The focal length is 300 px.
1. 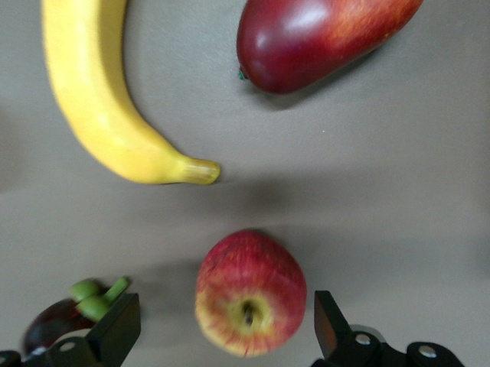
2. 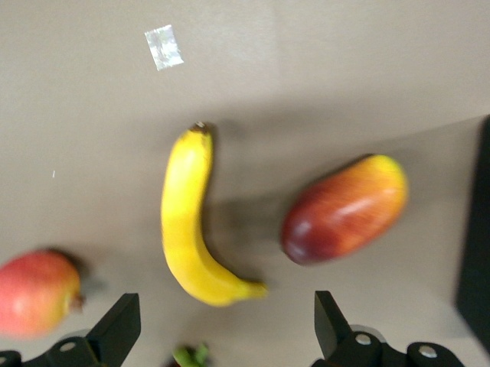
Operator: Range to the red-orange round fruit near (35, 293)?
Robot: 26.9 cm
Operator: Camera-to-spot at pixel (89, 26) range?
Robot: 24.2 cm
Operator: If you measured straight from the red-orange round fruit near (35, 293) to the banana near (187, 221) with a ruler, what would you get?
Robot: 15.7 cm
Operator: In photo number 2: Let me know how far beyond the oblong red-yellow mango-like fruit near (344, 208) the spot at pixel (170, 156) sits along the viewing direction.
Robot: 4.2 cm
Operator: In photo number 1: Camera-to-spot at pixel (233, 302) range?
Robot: 17.9 cm
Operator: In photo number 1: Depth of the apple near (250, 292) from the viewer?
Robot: 17.9 cm
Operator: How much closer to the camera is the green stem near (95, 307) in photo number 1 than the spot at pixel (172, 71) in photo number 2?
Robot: 4.6 cm
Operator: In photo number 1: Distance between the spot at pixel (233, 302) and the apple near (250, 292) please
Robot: 1.2 cm
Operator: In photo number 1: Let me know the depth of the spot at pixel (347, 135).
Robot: 20.7 cm
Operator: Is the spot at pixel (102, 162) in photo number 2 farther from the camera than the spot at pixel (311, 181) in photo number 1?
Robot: yes
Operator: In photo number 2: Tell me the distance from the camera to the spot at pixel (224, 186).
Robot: 28.8 cm
